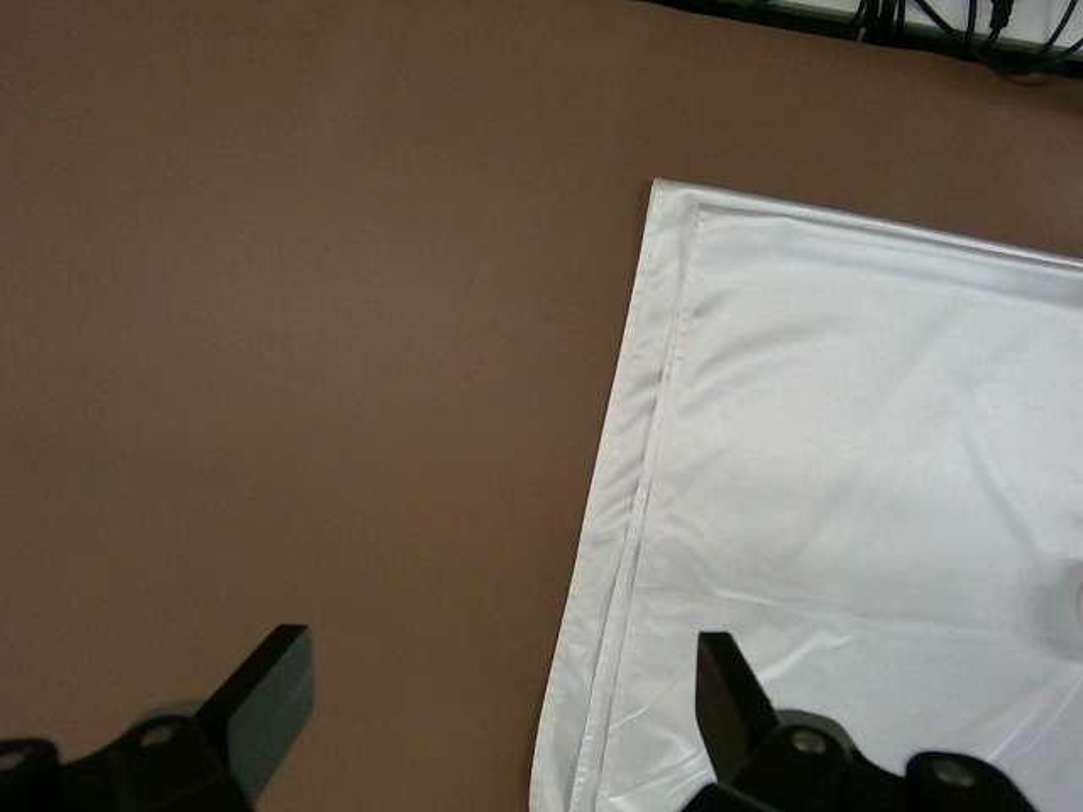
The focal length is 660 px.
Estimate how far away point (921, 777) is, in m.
0.10
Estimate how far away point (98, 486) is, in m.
0.61
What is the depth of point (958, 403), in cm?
60.2
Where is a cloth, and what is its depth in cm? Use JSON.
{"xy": [836, 482], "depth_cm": 60.6}
